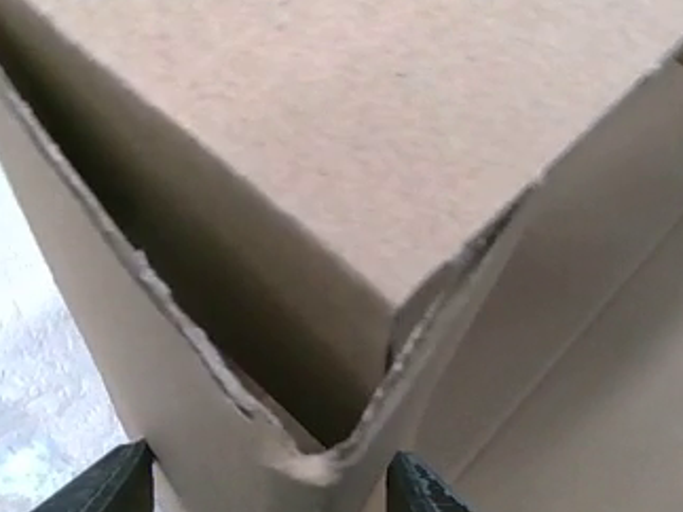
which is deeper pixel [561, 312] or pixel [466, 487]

Pixel [561, 312]

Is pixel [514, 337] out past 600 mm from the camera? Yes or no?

No

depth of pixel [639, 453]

Approx. 248 mm

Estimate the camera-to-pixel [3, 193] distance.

Approx. 279 mm

